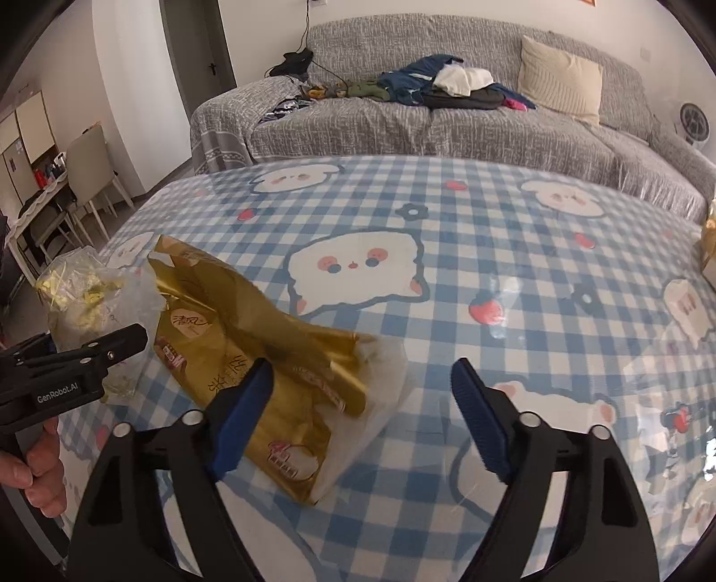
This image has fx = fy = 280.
Compute the depth difference, the surface at (532, 85) minus the surface at (305, 503). Spell it out.
=> Sixty-nine centimetres.
What's the distance from my viewpoint to the surface at (569, 351)? Spell it out.
=> Thirteen centimetres.
How much more distant from the viewpoint is the surface at (212, 142) than the surface at (249, 255)? Spell it out.
=> Sixty-one centimetres.
